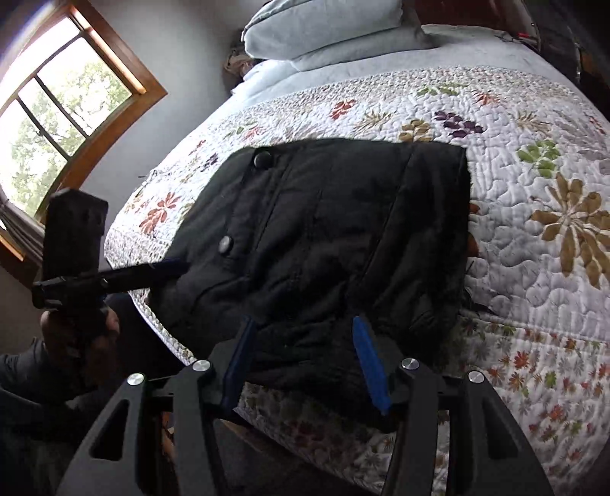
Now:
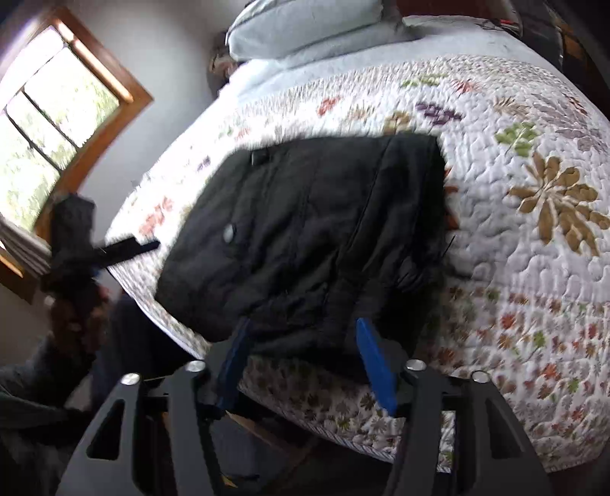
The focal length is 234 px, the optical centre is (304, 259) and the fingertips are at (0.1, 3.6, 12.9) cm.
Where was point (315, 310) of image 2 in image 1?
[320, 343]
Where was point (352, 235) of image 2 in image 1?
[364, 263]
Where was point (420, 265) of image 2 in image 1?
[437, 304]
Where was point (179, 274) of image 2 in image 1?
[174, 282]
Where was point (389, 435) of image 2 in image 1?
[382, 471]
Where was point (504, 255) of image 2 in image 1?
[524, 287]
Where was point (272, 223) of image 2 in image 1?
[273, 239]
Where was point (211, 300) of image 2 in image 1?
[207, 317]
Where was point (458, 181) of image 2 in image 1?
[479, 201]
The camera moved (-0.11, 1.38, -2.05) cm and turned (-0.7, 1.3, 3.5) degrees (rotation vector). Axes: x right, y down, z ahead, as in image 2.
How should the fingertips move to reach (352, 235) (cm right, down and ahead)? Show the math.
Match in image 1: (364, 263)
Lens distortion: small
With the camera's turn undone = (364, 263) rotated by (0.7, -1.3, -3.5) degrees = (358, 257)
Shift in y = 257 - 235 = 22 px
Pixels from centre = 257 - 259 = -2 px
Depth = (focal length · move down - pixels from centre · move ahead) / shift = (234 · 1.38 - (-2) · (-2.05)) / 22 = (322.92 - 4.1) / 22 = 318.82 / 22 = 14.5 cm
Right of the camera = (x - centre x) · depth / focal length = (352 - 304) · 14.5 / 234 = 3.0 cm
Down from the camera = (y - centre y) · depth / focal length = (235 - 259) · 14.5 / 234 = -1.5 cm
Offset = (right, down, depth) - fingertips = (3.0, -1.5, 14.5) - (0.1, 3.6, 12.9) = (2.9, -5.1, 1.6) cm
If I closed now, would that point be between the fingertips? no
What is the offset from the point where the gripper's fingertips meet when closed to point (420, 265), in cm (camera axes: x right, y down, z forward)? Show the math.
Match in image 1: (437, 304)
Lens distortion: too large to triangulate
Depth by eye ≈ 13.8 cm
Right of the camera ≈ 7.5 cm
Down from the camera ≈ 0.4 cm
Offset = (right, down, depth) - fingertips = (7.5, 0.4, 13.8) - (0.1, 3.6, 12.9) = (7.4, -3.2, 0.9) cm
If I closed now, would that point be between the fingertips? no
